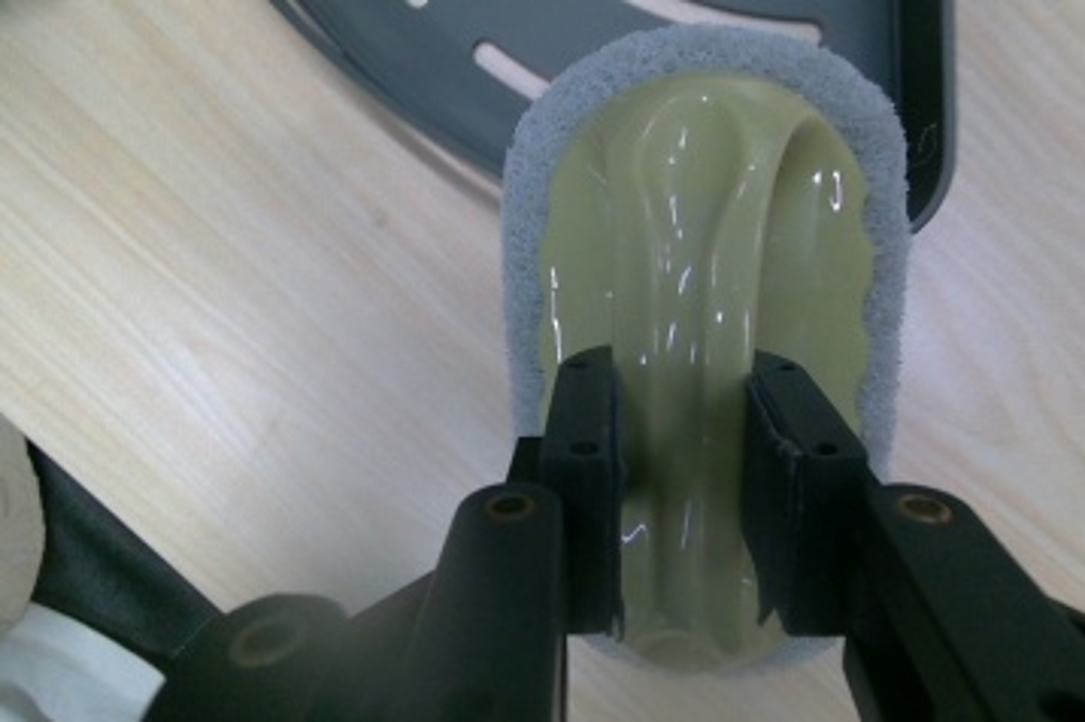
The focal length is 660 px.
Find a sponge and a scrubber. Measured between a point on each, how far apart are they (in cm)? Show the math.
Sponge: pixel (686, 53), depth ≈ 10.9 cm
Scrubber: pixel (704, 216), depth ≈ 9.8 cm
Difference across the image ≈ 3.0 cm
Depth difference = 10.9 - 9.8 = 1.1 cm
Total distance = √(difference across the image² + depth difference²) = √(3.0² + 1.1²) = 3.2 cm
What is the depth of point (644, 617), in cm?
10.7
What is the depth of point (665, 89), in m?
0.103
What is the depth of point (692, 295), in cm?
9.8
